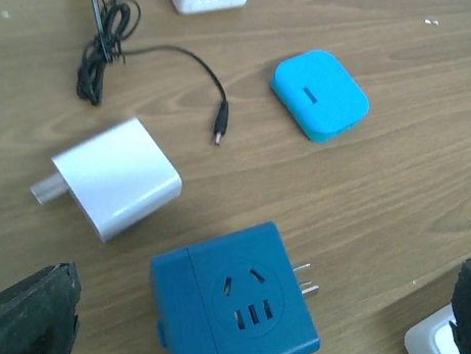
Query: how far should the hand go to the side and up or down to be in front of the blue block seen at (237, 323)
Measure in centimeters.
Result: Roughly 1 cm to the left and 7 cm down.
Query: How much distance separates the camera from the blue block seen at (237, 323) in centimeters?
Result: The camera is 16 cm from the blue block seen at (237, 323).
